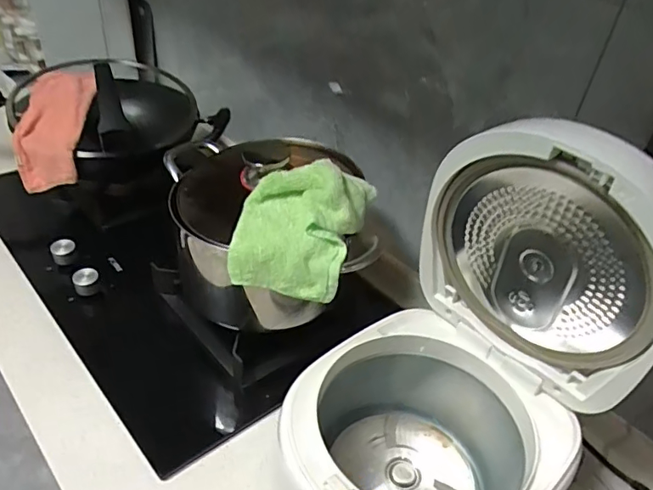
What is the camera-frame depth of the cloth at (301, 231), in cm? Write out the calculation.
Edges: (327, 158), (272, 290)
Real size across the line of sight ≈ 16.8 cm
Size in the image = √((327 − 272)² + (290 − 158)²) = 143 px
Focal length ≈ 530 px
Depth = focal length × real size ÷ size in the image = 530 × 16.8 ÷ 143 = 62.3 cm
